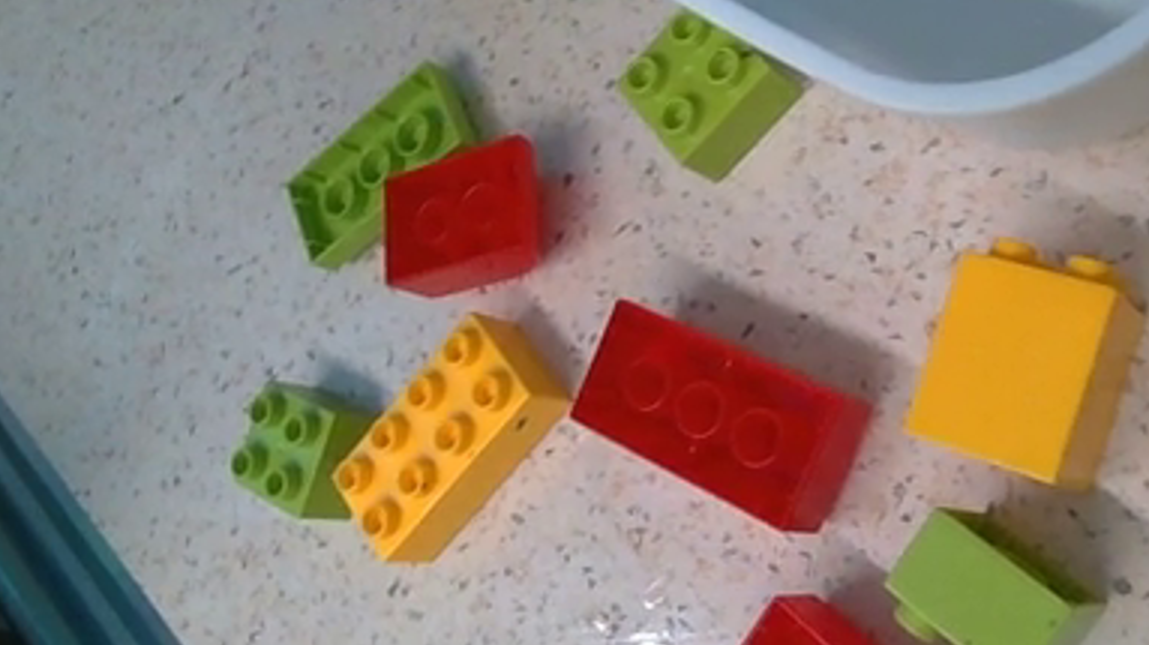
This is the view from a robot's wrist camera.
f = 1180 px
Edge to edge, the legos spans 32 millimetres.
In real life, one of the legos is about 66 millimetres long.
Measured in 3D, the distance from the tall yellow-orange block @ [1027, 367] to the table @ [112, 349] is 333 millimetres.
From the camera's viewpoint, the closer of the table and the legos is the legos.
